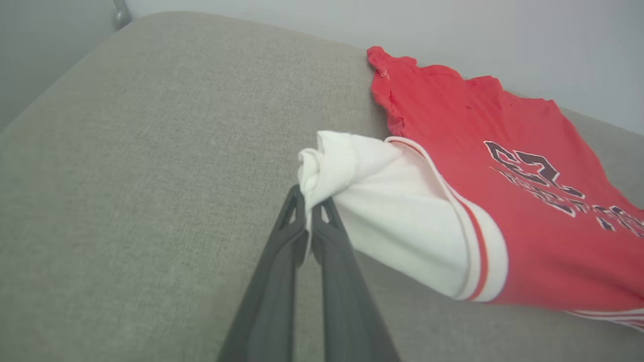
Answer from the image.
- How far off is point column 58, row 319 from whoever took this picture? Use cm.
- 14.2 cm
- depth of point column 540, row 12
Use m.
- 0.445 m
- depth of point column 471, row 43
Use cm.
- 51.1 cm
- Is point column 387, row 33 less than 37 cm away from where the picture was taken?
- no
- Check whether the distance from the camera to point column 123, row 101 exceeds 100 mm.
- yes
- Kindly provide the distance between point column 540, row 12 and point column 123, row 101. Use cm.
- 69.3 cm
